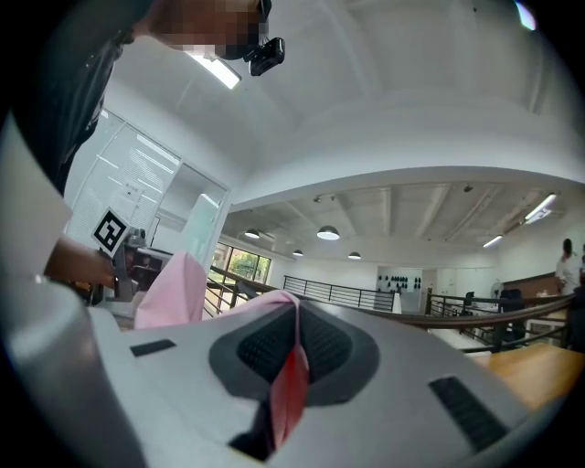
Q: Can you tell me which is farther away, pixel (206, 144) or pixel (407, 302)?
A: pixel (407, 302)
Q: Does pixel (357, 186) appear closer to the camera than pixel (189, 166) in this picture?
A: yes
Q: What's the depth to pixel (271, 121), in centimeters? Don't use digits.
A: two hundred twenty-nine centimetres
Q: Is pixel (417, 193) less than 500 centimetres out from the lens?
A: yes
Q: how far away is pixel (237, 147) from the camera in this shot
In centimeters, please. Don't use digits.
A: two hundred sixty-six centimetres
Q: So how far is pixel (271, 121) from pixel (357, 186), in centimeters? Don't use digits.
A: two hundred twenty-four centimetres
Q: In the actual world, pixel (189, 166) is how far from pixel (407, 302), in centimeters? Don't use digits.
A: one thousand eighty-two centimetres
